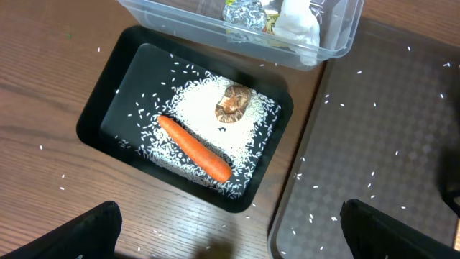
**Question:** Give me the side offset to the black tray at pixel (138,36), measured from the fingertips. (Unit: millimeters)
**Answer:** Should be 146 mm left.

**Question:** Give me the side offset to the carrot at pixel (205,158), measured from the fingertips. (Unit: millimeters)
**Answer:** Should be 38 mm left.

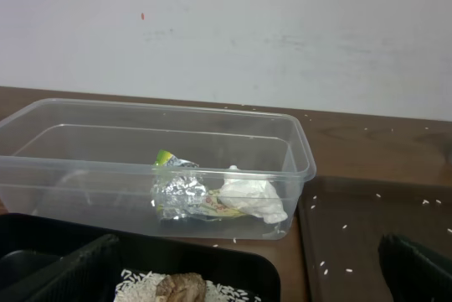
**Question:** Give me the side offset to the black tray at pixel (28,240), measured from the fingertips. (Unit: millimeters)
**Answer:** Should be 212 mm left.

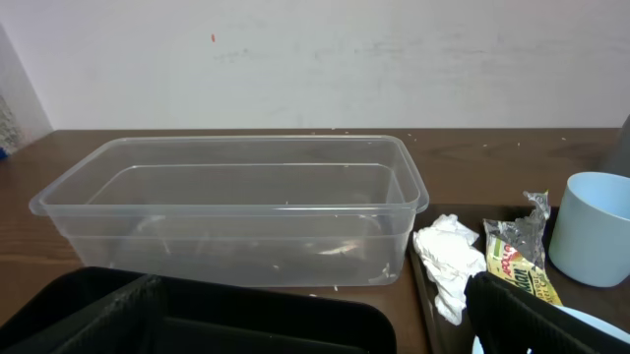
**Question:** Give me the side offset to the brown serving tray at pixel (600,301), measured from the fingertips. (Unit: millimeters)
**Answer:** Should be 246 mm right.

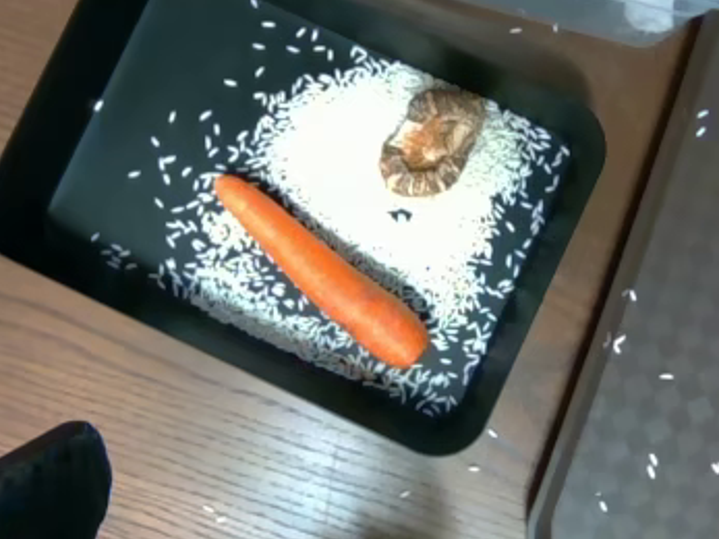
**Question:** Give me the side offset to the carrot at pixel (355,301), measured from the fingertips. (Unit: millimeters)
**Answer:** Should be 36 mm left.

